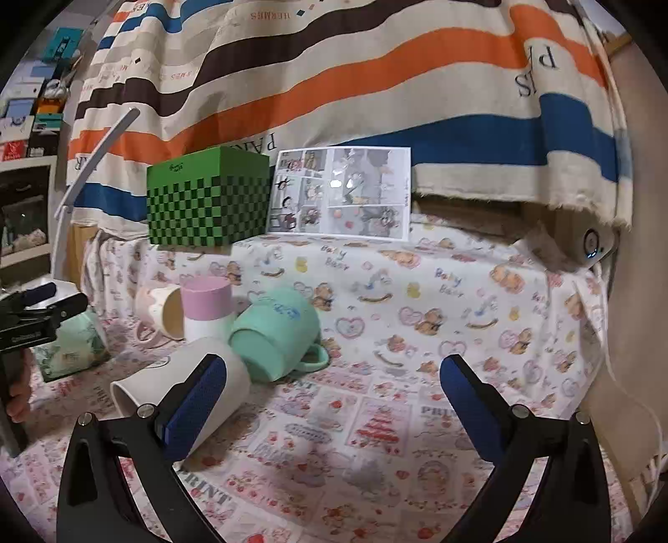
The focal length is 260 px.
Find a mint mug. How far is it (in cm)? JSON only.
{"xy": [276, 330], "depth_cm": 25.1}
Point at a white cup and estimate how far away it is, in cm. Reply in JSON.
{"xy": [154, 379], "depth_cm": 14.3}
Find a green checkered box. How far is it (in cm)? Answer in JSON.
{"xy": [209, 196], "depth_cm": 29.1}
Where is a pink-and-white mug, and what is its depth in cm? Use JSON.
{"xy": [161, 311], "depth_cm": 30.0}
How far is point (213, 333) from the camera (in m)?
0.27
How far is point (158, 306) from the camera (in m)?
0.30
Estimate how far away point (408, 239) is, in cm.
36.3
